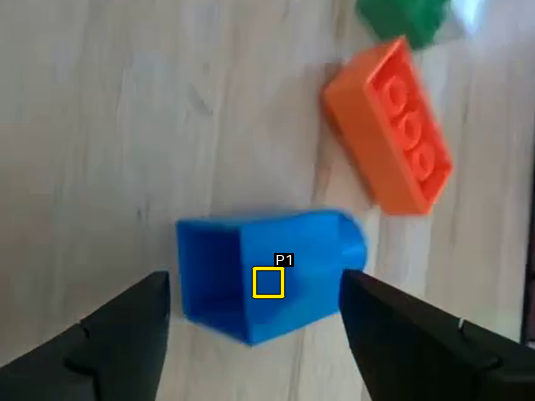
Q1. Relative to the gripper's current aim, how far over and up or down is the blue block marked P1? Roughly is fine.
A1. 4 mm right and 1 mm up

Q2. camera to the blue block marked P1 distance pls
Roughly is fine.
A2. approximately 108 mm

